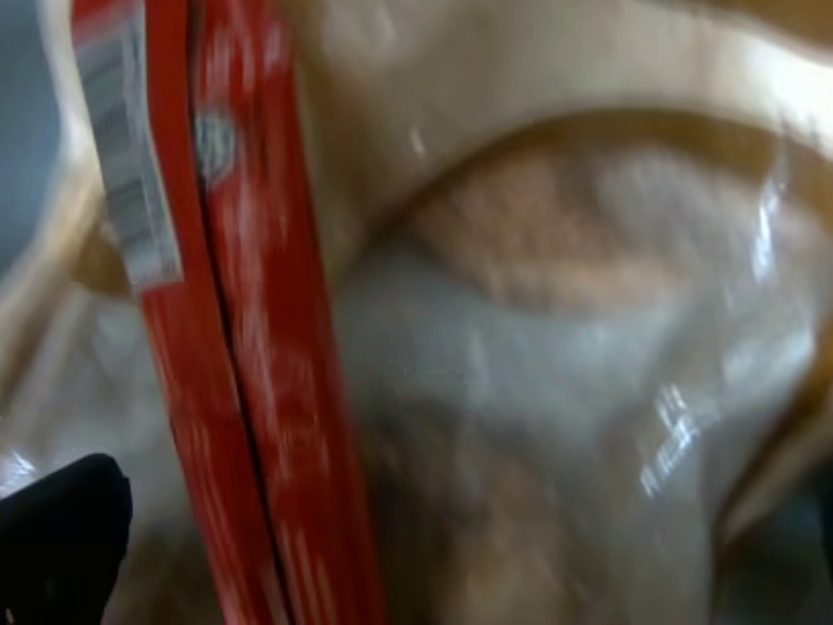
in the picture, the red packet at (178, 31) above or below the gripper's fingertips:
above
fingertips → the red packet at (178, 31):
0.071 m
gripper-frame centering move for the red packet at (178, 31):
0.032 m to the left and 0.062 m up
